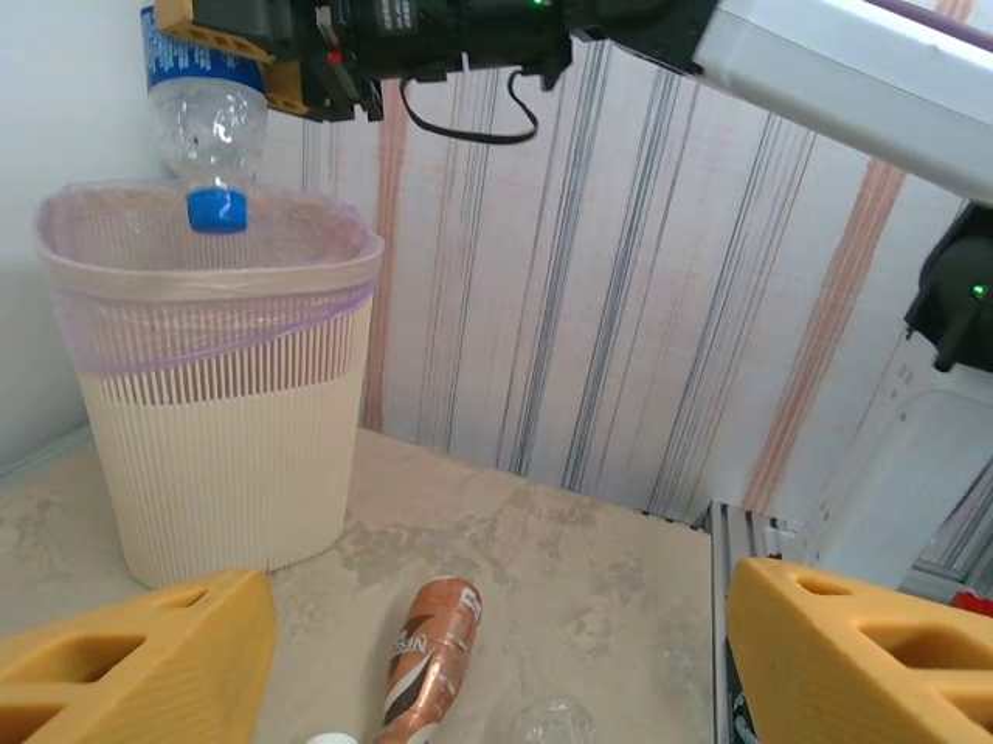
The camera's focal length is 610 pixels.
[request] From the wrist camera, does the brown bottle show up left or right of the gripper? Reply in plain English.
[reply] left
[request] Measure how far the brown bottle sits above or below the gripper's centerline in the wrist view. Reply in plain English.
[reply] Target offset 31.1 centimeters down.
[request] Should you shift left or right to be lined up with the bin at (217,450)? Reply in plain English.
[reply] Looks like left.
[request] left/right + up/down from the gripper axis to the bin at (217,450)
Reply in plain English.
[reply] You'd move 21.2 centimeters left and 18.8 centimeters down.
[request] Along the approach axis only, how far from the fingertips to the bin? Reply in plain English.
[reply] Around 31.7 centimeters to go.
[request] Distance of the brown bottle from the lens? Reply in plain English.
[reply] The depth is 44.3 centimeters.
